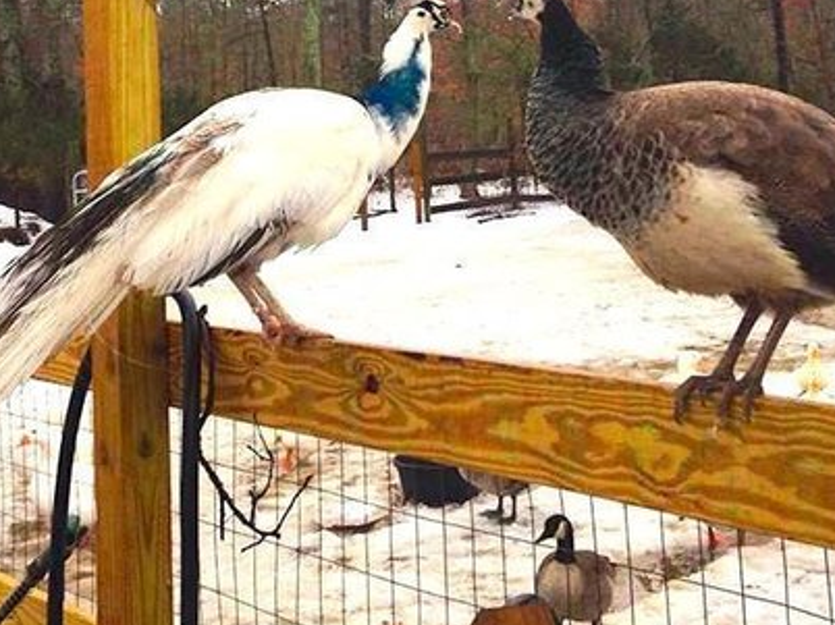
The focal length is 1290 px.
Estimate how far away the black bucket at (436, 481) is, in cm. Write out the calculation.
Edges: (396, 473), (479, 491)
True size ≈ 33.4 cm
Size in pixels = √((479 − 396)² + (491 − 473)²) = 85 px
Depth = focal length × true size ÷ size in pixels = 1290 × 33.4 ÷ 85 = 506.9 cm
